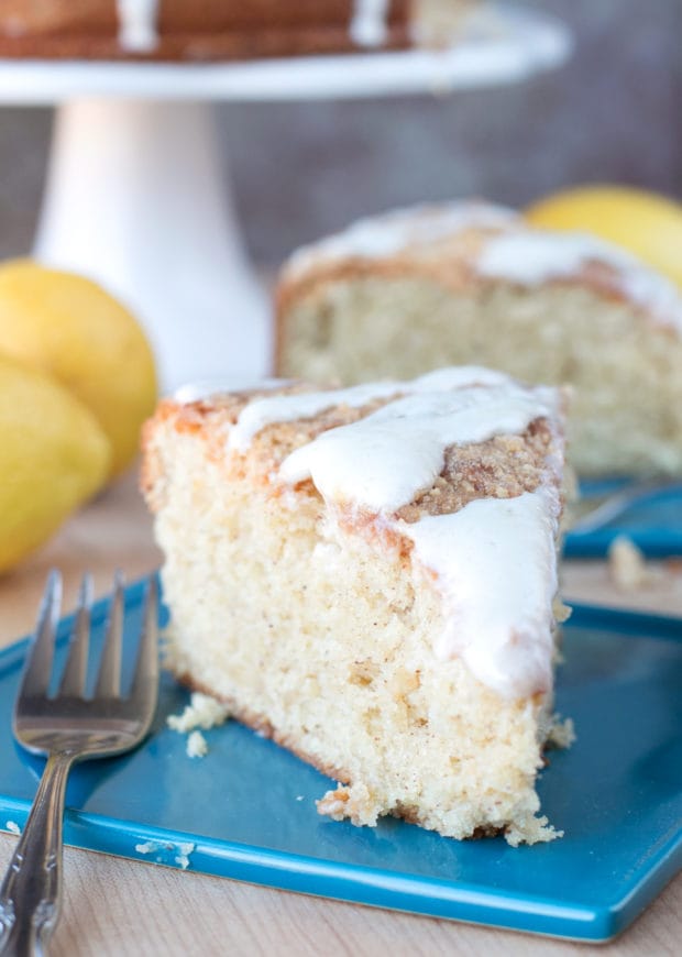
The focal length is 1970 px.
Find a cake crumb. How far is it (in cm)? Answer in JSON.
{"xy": [199, 714], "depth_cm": 36.0}
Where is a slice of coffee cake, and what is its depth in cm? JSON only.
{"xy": [374, 585], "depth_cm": 33.3}
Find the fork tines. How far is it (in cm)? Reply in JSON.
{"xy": [83, 642], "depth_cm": 37.7}
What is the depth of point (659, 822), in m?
0.322
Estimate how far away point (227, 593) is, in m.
0.369
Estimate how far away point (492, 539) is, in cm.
32.3
